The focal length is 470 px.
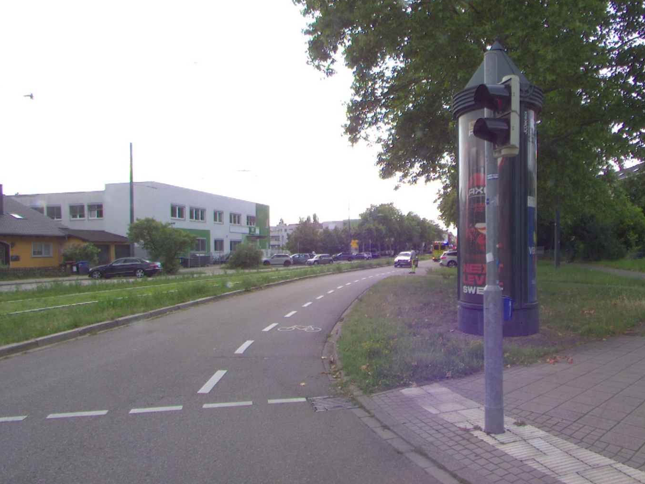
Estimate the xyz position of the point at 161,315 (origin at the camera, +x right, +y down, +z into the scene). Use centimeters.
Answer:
(-371, 165, 1138)

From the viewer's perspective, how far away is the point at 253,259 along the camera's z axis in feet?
169

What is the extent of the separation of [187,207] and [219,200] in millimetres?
7527

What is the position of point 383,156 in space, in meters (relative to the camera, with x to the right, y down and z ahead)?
(2.85, -3.79, 21.52)

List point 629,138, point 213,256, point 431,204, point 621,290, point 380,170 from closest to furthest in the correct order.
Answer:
point 629,138 < point 621,290 < point 380,170 < point 431,204 < point 213,256

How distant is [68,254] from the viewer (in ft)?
135

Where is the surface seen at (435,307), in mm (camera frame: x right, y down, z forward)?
(2875, 1593, 11650)

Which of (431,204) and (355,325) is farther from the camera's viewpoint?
(431,204)

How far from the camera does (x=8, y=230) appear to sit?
41.3m

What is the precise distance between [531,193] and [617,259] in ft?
113

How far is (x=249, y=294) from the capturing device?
54.8 feet

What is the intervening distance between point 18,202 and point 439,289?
48472 mm

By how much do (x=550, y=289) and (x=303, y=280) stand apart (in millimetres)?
12484

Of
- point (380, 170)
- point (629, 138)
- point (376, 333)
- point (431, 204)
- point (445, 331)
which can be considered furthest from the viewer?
point (431, 204)

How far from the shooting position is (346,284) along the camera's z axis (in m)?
21.4

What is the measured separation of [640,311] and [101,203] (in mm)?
57136

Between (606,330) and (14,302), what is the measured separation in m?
16.3

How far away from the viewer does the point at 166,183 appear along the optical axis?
56.5 m

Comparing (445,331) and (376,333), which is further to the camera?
(445,331)

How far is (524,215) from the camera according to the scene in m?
7.93

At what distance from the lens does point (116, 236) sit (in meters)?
50.4

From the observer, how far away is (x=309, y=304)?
13671 mm

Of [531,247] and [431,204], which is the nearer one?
[531,247]
